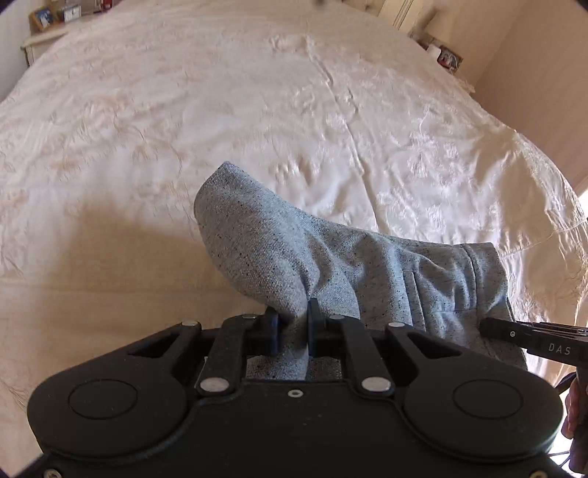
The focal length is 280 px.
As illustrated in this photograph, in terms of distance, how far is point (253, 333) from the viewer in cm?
10.1

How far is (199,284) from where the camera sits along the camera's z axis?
274mm

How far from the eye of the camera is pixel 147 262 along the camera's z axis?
265mm

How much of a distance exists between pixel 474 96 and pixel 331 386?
9.176 feet

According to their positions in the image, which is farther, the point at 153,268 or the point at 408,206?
the point at 408,206

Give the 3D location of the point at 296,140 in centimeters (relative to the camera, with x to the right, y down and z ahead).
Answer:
(-0.2, -16.6, 43.0)

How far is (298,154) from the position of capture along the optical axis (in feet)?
1.358

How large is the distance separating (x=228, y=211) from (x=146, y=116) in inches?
13.79

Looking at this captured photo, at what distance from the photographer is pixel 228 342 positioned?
8.3cm

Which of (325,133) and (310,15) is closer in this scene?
(325,133)

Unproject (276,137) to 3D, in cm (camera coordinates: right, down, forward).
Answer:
(-3.4, -16.8, 42.1)

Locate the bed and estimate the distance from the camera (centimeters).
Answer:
(257, 110), 44.7 centimeters

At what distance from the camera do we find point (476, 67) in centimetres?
164.9

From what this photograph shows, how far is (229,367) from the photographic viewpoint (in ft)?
0.225

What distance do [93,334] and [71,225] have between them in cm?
13.9

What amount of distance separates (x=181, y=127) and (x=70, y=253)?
0.830 ft

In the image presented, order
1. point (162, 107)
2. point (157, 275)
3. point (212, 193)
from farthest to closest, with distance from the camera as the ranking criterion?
1. point (162, 107)
2. point (157, 275)
3. point (212, 193)

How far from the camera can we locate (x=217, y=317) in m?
0.261

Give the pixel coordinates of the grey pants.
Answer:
(367, 279)
